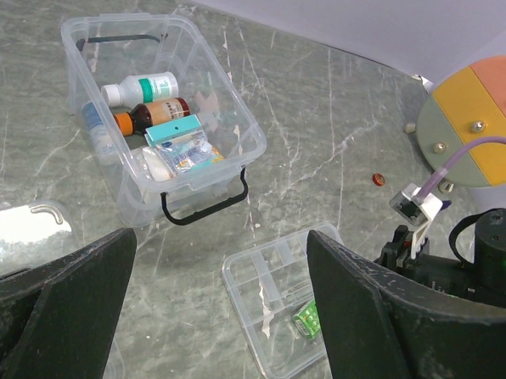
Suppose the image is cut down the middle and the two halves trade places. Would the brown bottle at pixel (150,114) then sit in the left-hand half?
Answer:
No
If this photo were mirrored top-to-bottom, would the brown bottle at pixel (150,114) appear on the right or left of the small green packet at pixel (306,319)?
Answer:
Left
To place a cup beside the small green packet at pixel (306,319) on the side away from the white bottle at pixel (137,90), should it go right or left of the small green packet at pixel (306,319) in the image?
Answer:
Right
